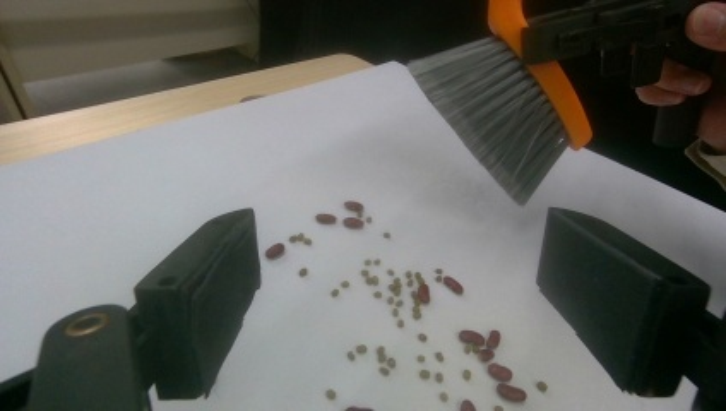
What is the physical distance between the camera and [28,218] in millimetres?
248

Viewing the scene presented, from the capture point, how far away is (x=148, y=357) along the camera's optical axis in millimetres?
63

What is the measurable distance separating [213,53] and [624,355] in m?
1.980

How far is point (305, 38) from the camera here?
145.5cm

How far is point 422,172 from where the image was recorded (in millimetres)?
371

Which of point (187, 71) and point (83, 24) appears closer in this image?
point (83, 24)

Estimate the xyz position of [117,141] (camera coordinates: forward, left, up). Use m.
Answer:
(0.326, 0.218, 0.057)

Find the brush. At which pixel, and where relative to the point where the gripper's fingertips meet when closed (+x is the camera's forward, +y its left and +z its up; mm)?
(504, 129), offset (143, -88, 61)

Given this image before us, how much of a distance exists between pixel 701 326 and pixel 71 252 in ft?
0.978

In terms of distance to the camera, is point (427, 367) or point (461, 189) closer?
point (427, 367)

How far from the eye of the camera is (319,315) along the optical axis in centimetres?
23.1

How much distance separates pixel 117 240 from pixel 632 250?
28.0 cm

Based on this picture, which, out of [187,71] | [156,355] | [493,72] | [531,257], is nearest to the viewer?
[156,355]

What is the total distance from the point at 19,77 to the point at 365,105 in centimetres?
124.4

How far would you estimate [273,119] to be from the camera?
0.399 metres

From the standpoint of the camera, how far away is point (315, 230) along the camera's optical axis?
28.7cm

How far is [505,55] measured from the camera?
0.796 feet

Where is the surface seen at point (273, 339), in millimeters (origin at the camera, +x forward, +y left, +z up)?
(214, 52, -77)

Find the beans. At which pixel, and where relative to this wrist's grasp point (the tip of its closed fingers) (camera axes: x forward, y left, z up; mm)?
(425, 293), offset (140, -33, -52)
